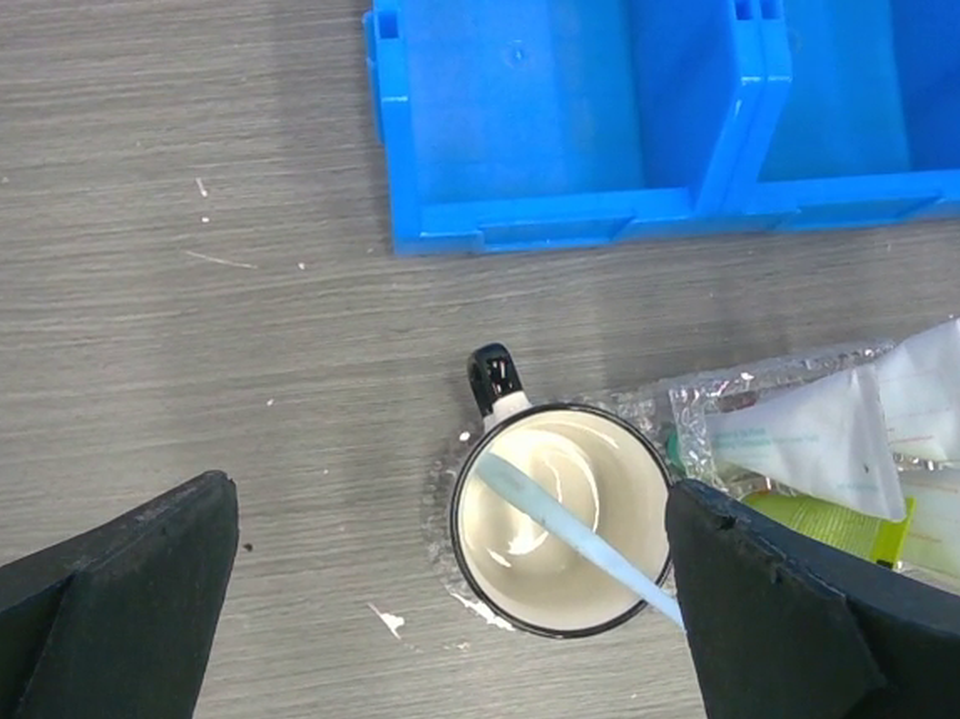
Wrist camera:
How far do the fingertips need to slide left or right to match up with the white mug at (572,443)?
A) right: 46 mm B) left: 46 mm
A)
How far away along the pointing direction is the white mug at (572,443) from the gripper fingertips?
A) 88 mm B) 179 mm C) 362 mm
A)
